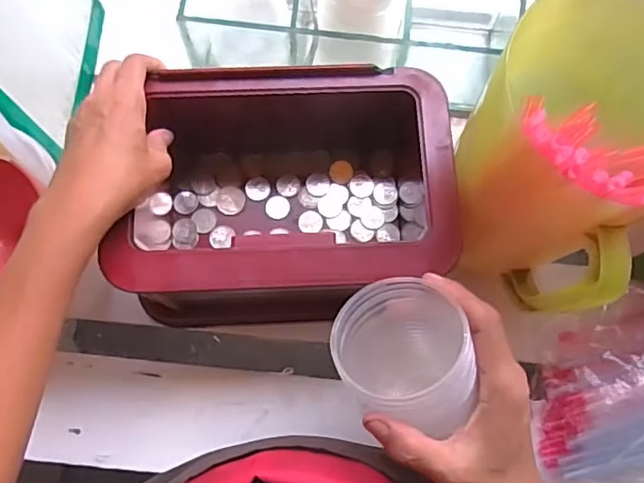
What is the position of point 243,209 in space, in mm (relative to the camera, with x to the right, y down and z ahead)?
(-72, -30, 518)

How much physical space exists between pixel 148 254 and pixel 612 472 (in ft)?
1.34

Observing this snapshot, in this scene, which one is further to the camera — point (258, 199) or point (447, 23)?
point (447, 23)

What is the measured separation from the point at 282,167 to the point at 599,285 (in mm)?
300

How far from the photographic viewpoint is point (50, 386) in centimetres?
50.0

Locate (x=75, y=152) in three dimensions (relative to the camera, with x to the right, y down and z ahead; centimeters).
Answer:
(-16.2, -5.9, 37.0)

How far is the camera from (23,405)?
0.33 meters

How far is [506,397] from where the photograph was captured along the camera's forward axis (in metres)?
0.32

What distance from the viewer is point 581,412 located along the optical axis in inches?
18.60

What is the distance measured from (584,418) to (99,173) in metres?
0.42

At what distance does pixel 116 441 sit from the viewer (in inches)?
19.32

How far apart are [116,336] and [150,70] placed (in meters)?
0.96

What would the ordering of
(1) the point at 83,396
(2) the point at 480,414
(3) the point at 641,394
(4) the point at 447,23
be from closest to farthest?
(2) the point at 480,414 → (3) the point at 641,394 → (1) the point at 83,396 → (4) the point at 447,23

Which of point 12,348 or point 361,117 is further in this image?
point 361,117

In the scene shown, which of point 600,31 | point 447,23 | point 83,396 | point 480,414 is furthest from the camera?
point 447,23

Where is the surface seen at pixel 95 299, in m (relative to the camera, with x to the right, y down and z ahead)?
(-0.210, 0.054, 0.521)

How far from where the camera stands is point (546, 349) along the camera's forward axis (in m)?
0.51

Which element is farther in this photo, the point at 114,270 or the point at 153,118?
the point at 153,118

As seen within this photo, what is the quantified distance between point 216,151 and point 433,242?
235mm

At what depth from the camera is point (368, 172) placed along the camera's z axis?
535 millimetres

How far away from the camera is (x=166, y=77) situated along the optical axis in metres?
0.43

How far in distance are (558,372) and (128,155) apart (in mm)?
390

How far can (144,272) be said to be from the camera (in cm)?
39.2
